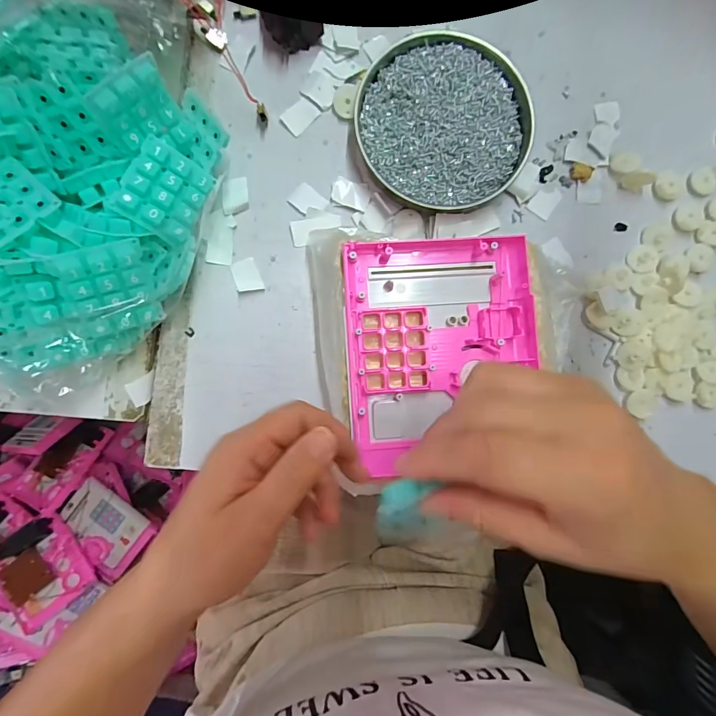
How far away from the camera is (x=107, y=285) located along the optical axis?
0.24 meters

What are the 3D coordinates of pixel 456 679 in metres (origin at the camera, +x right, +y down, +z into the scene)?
(0.054, 0.177, 0.215)

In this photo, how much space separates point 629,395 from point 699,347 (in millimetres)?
73

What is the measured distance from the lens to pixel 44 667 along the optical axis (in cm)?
20.1

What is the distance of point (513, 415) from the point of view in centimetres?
16.2

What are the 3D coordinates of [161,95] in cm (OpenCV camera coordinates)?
(-12.7, -17.0, 25.3)

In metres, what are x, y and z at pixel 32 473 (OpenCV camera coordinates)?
(-0.608, 0.216, 0.727)

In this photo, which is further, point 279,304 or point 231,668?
point 231,668

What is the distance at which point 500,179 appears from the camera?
0.30 m

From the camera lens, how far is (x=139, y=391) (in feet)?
0.96

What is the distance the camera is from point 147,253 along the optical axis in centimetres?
27.2

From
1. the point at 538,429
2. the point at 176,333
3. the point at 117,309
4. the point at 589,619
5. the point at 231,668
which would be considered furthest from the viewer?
the point at 589,619

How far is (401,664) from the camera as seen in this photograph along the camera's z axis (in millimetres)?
238

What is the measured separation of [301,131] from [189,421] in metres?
0.25

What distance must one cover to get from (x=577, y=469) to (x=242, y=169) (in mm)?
306

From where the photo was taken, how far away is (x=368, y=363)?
0.28 m

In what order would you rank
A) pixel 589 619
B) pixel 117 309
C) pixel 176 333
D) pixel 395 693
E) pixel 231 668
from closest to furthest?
pixel 395 693 → pixel 117 309 → pixel 176 333 → pixel 231 668 → pixel 589 619

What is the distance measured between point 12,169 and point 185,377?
0.16 meters

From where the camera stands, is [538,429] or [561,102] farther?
[561,102]

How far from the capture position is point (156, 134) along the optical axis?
263mm

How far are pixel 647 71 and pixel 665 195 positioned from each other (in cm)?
11.6

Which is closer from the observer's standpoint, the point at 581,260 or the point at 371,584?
the point at 581,260

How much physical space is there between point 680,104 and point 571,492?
1.252 ft
